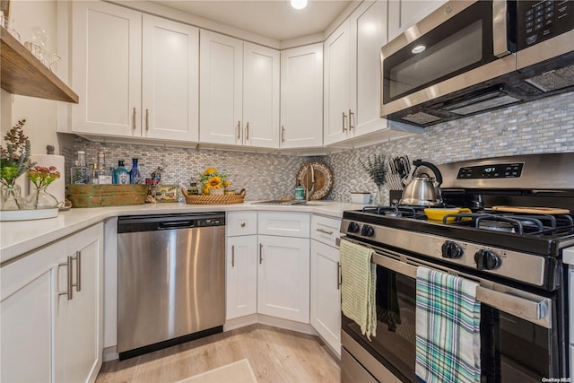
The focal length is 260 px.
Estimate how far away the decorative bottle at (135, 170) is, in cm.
210.0
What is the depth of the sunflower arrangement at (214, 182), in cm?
221.1
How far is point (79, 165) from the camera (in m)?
1.845
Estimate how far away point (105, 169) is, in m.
1.957
